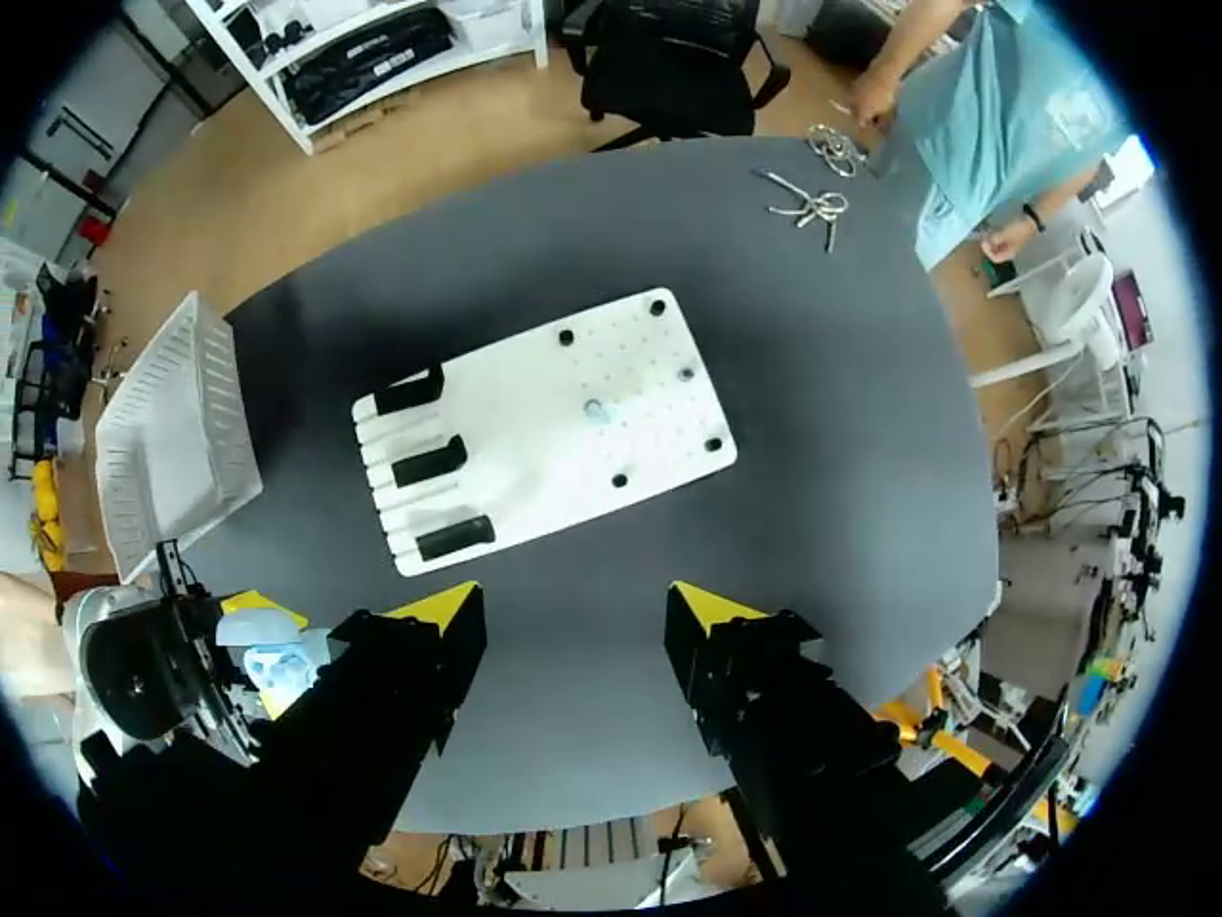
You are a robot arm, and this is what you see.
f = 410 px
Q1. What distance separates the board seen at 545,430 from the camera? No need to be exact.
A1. Roughly 31 cm.

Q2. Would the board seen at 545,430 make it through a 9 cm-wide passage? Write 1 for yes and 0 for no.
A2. 0

